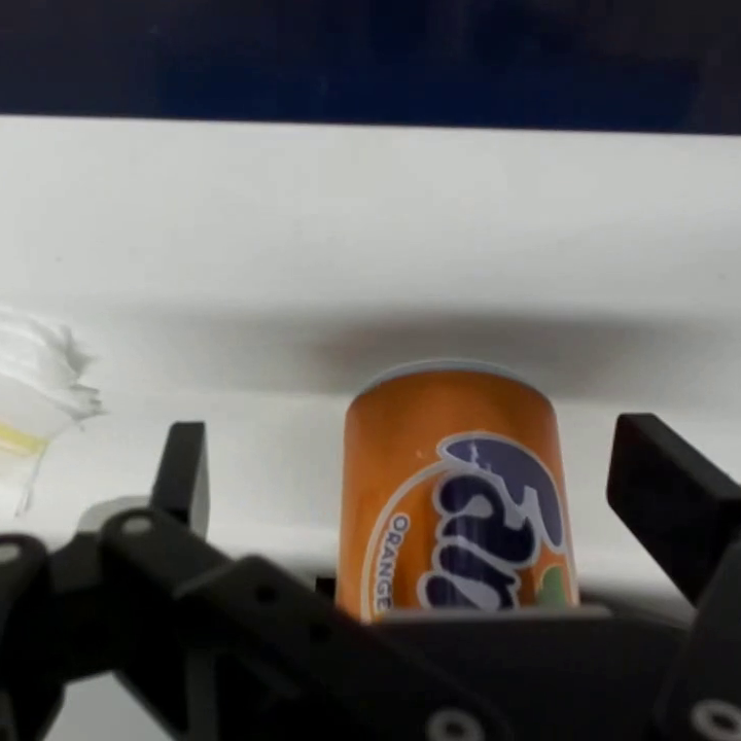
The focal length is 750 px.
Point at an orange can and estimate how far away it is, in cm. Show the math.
Location: (454, 533)
Endpoints: (342, 495), (562, 477)
Apparent size = √((562 - 342)² + (495 - 477)²) = 221 px
Actual size ≈ 5.3 cm
Depth = focal length · actual size / apparent size = 750 · 5.3 / 221 = 18.0 cm
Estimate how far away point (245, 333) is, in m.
0.189
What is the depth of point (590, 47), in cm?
13.9
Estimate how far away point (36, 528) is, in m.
0.333
